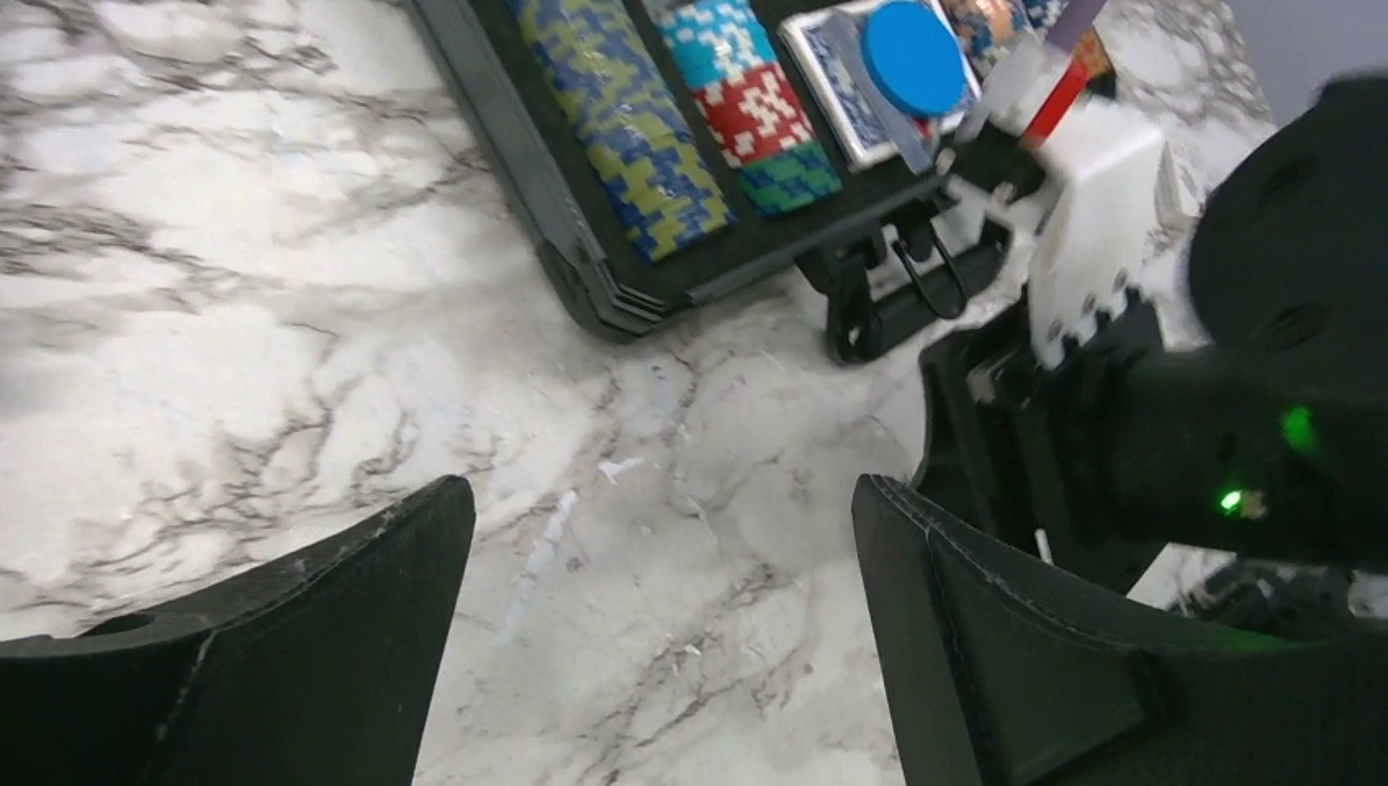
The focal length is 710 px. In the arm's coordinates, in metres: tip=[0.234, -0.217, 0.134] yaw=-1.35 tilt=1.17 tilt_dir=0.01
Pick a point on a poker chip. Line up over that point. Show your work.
Poker chip: pixel (614, 99)
Where the gripper would land: (526, 530)
Gap right in the image ≈ 0.005 m
Gap up in the image ≈ 0.135 m
Image right, in the arm's axes = (cos(yaw), sin(yaw)) = (cos(-1.35), sin(-1.35)) = (0.219, -0.976)
Image up, in the arm's axes = (-sin(yaw), cos(yaw)) = (0.976, 0.219)
Move = gap right × image right + gap up × image up = 0.005 × (0.219, -0.976) + 0.135 × (0.976, 0.219) = (0.133, 0.025) m
New position = tip + move = (0.234, -0.217) + (0.133, 0.025) = (0.367, -0.192) m
Length of the move = √(0.133² + 0.025²) = 0.135 m
Already lined up (within 0.02 m)? 0.135 ≥ 0.02, so no
